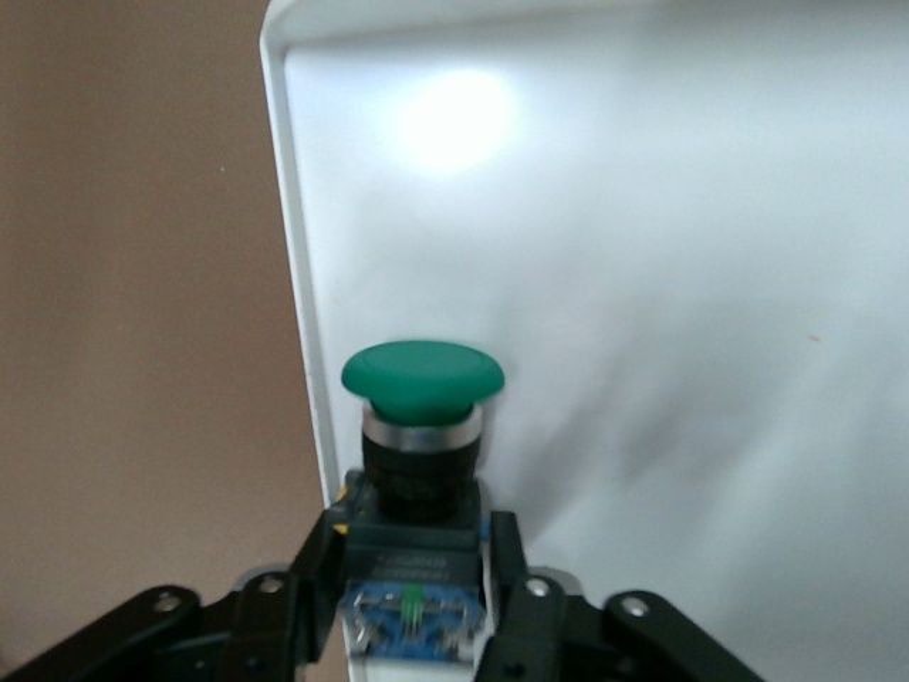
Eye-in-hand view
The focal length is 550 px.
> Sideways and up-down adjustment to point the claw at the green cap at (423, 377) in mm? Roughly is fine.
Move the gripper 2 mm right and 53 mm up.
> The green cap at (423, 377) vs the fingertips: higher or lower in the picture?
The green cap at (423, 377) is higher in the picture.
